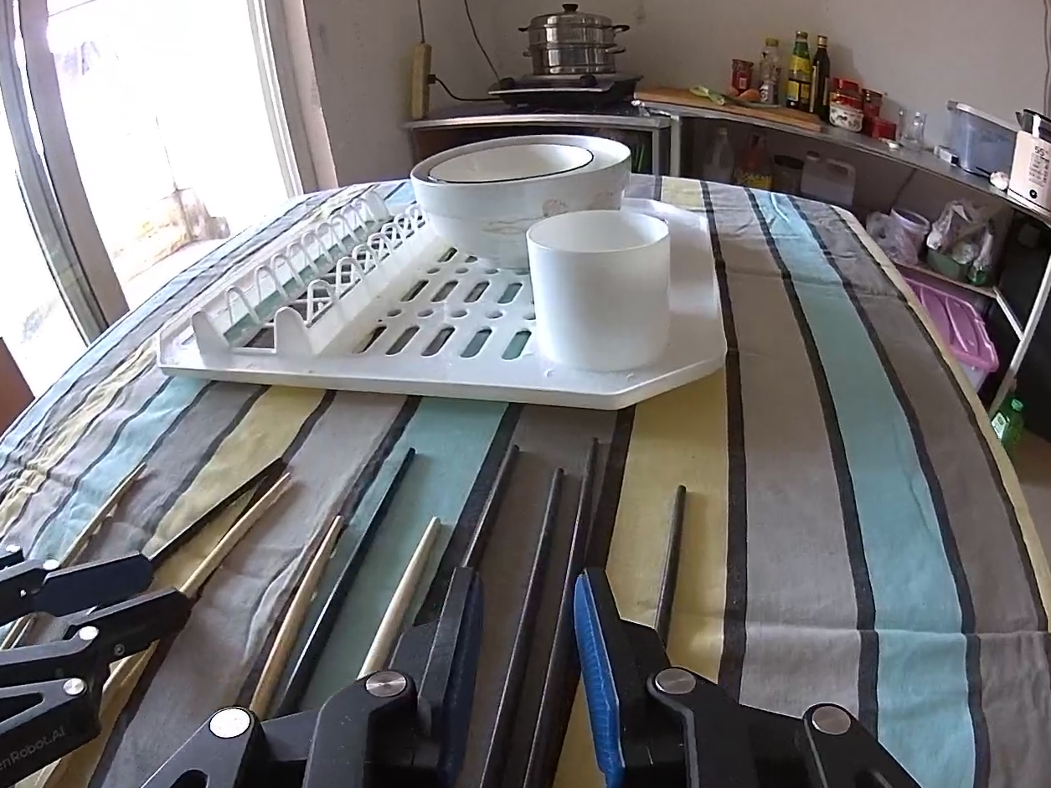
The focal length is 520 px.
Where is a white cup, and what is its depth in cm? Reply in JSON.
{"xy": [600, 265], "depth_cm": 20.4}
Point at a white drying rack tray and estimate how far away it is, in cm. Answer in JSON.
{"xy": [409, 315], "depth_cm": 31.0}
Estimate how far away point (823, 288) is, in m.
0.32
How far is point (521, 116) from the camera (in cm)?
106.6
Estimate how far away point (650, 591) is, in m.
0.17
